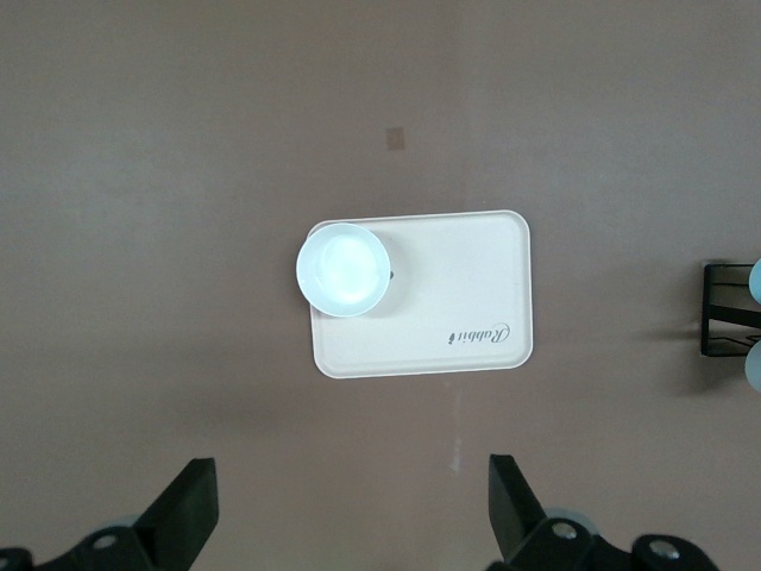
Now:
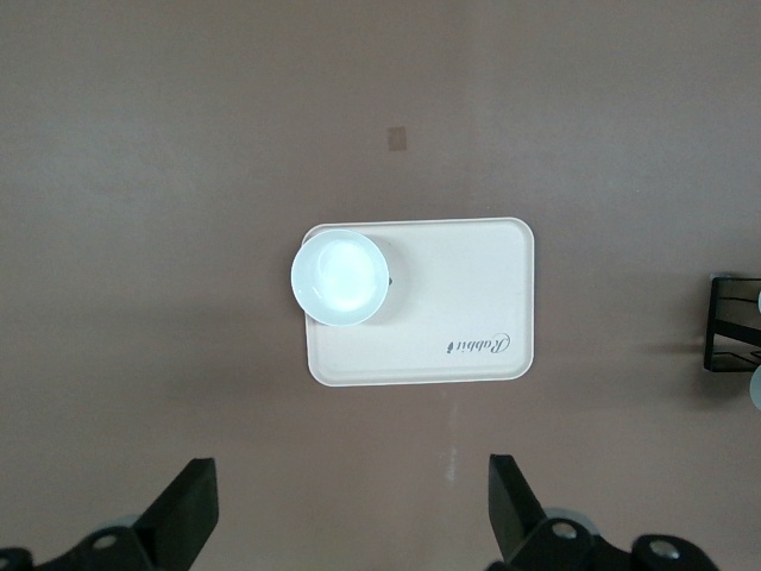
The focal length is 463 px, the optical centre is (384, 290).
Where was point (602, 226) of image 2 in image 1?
[594, 217]
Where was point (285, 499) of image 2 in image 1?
[294, 492]
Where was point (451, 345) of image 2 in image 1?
[452, 336]
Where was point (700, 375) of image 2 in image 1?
[697, 360]
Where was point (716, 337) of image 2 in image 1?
[711, 322]
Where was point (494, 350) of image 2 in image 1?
[494, 340]
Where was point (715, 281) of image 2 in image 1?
[707, 268]
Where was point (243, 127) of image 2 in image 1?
[249, 131]
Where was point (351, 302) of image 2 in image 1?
[354, 295]
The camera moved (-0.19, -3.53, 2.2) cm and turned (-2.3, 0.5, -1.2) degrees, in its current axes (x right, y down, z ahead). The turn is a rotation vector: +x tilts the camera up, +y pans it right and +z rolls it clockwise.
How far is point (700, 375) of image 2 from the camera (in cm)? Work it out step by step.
Same point in image 1: (697, 360)
Lens distortion: small
Without the rotation = (697, 360) rotated by (2.3, -0.5, 1.2) degrees = (688, 347)
Disparity in y = 347 − 375 = -28 px
Pixels from centre = 347 − 290 = 57 px
Depth = (focal length × move down − pixels from centre × move ahead) / disparity = (463 × (-3.53) − 57 × 2.2) / (-28) = (-1634.39 − 125.4) / (-28) = -1759.79 / (-28) = 62.8 cm
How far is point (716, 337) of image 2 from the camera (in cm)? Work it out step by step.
Same point in image 1: (711, 322)
Lens distortion: small
Without the rotation = (711, 322) rotated by (2.3, -0.5, 1.2) degrees = (704, 310)
Disparity in y = 310 − 337 = -27 px
Pixels from centre = 310 − 290 = 20 px
Depth = (focal length × move down − pixels from centre × move ahead) / disparity = (463 × (-3.53) − 20 × 2.2) / (-27) = (-1634.39 − 44) / (-27) = -1678.39 / (-27) = 62.2 cm
